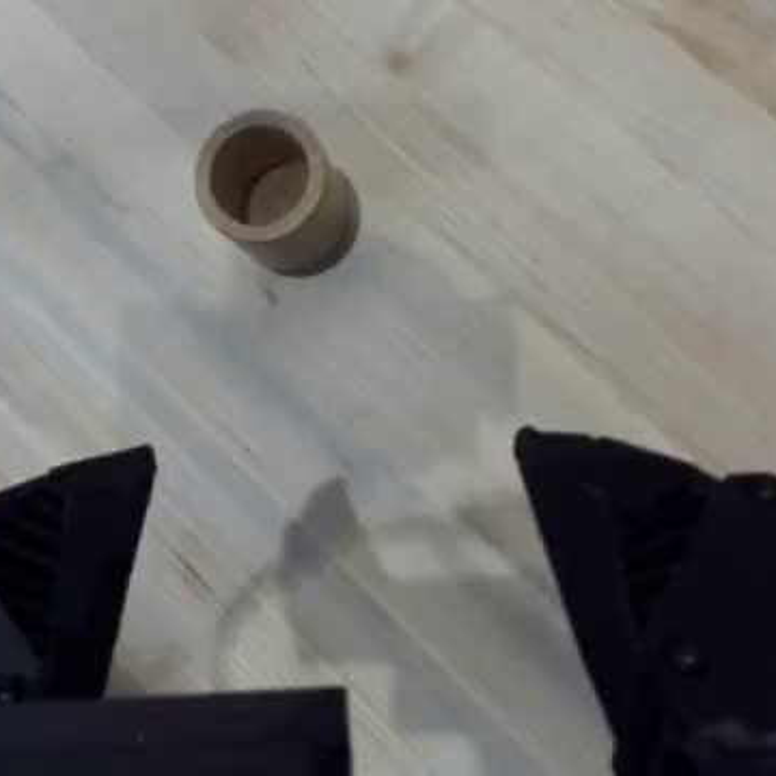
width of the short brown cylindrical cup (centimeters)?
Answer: Maybe 5.3cm.
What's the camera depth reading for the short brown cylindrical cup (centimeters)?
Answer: It's 36.6cm away.
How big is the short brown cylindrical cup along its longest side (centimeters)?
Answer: 7.9cm.
